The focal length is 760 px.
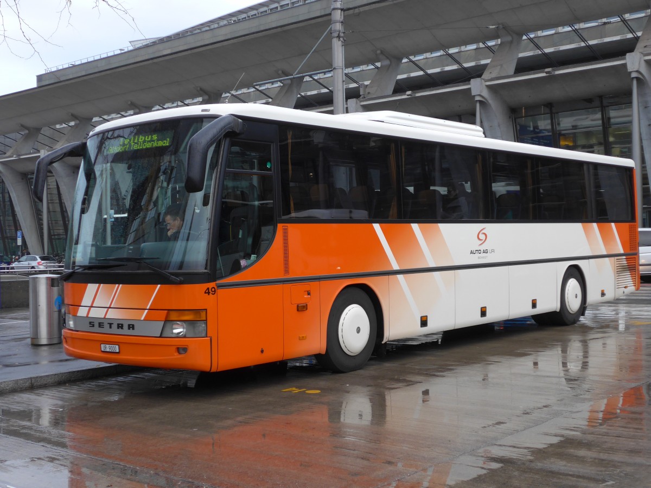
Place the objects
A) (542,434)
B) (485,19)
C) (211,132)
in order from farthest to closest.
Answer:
(485,19), (211,132), (542,434)

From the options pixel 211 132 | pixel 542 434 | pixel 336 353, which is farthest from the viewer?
pixel 336 353

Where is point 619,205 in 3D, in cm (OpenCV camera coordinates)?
(624, -81, 1620)

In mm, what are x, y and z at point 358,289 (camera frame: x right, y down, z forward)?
(445, 605, 10203)

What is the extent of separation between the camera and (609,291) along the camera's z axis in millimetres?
15914

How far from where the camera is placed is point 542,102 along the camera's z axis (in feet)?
113

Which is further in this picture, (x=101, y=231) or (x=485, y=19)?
(x=485, y=19)

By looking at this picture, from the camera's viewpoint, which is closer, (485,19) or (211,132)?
(211,132)

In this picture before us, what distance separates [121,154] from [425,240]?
15.0ft

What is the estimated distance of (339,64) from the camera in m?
16.7

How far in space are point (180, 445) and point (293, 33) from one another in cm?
3191

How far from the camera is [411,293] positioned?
10930 mm

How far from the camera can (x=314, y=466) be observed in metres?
5.66

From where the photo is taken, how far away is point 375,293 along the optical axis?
1032cm

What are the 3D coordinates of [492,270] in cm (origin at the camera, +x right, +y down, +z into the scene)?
(274, 43, 1257)

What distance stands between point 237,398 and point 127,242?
2140 millimetres

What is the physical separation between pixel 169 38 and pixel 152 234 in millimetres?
39697

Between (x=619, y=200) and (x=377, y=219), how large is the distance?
801cm

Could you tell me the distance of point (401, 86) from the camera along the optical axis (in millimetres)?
40812

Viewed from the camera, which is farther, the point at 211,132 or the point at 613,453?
the point at 211,132

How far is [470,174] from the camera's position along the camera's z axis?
12.1m

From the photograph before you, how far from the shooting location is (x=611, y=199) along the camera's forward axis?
15.9m

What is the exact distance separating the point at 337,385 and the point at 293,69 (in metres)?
31.8
